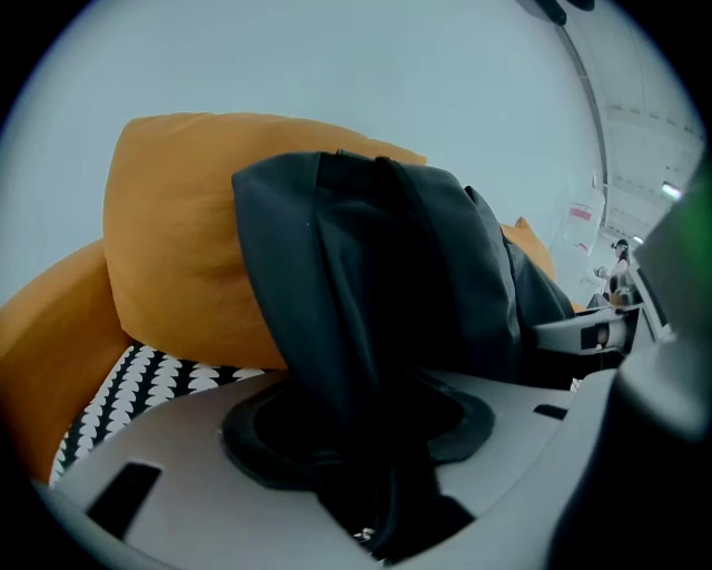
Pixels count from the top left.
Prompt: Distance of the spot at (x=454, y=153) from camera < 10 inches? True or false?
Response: false

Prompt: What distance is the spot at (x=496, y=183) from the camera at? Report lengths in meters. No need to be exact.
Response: around 0.58 meters

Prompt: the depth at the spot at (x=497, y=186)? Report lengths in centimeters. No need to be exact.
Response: around 59 centimeters

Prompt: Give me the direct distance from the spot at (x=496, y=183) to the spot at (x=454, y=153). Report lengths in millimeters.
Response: around 254 millimeters

